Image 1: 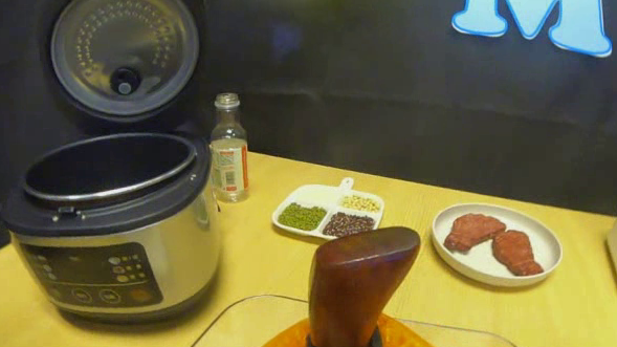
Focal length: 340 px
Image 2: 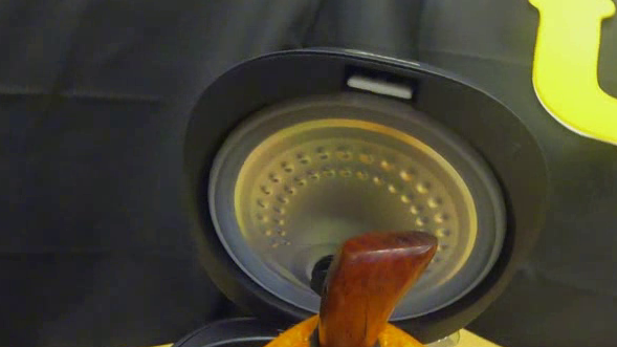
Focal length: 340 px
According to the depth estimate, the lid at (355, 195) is 7.1in from the camera.
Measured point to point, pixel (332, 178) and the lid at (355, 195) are 0.7in apart.
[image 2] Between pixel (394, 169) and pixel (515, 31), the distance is 22.1in.
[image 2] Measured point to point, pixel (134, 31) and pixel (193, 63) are 6.4in apart.
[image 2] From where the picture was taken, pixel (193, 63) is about 26.4in away.
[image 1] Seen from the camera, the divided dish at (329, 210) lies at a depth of 21.2in.
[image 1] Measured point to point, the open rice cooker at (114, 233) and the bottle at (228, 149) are 12.7in apart.
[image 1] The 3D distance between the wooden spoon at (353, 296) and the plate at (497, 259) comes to 16.0in.
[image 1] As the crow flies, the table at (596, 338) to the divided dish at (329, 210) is 17.7in.
